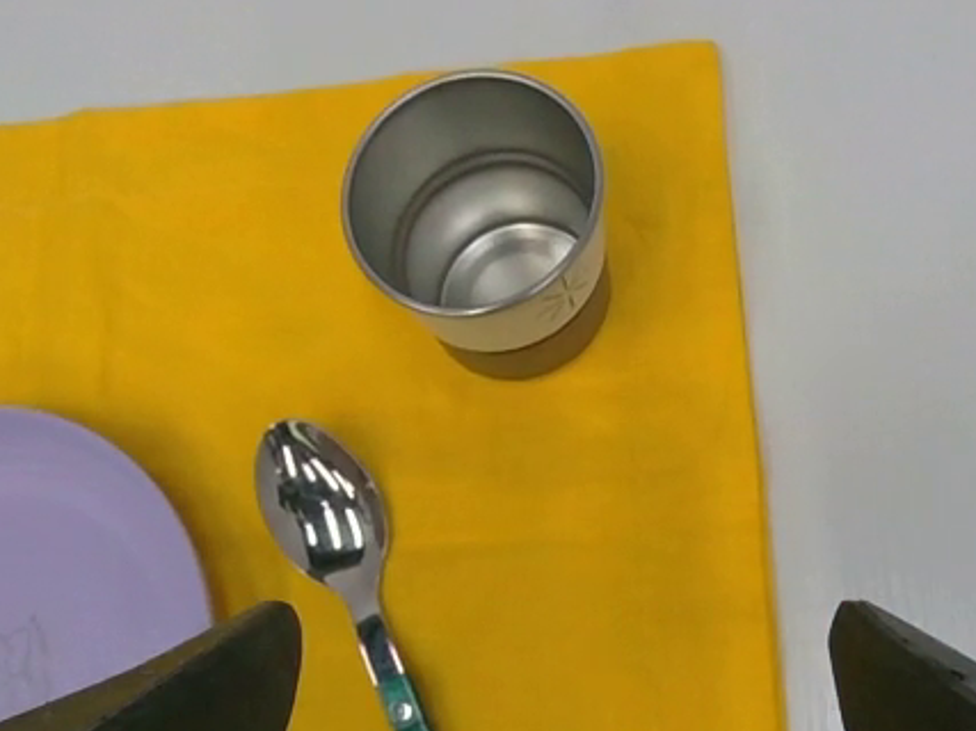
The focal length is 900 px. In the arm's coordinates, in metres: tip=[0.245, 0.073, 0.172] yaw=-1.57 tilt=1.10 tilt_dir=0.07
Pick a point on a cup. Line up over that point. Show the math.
Cup: pixel (476, 218)
Spot straight below the gripper: (630, 660)
Gap right in the picture ≈ -0.051 m
Gap up in the picture ≈ 0.156 m
Picture right, in the arm's axes = (cos(yaw), sin(yaw)) = (cos(-1.57), sin(-1.57)) = (0.001, -1.000)
Picture up, in the arm's axes = (-sin(yaw), cos(yaw)) = (1.000, 0.001)
Move = gap right * picture right + gap up * picture up = -0.051 * (0.001, -1.000) + 0.156 * (1.000, 0.001) = (0.156, 0.051) m
Target = tip + move = (0.245, 0.073) + (0.156, 0.051) = (0.401, 0.124) m
Distance to move = sqrt(0.156^2 + 0.051^2) = 0.164 m
Lined up to begin with (within 0.02 m)? 0.164 >= 0.02, so no
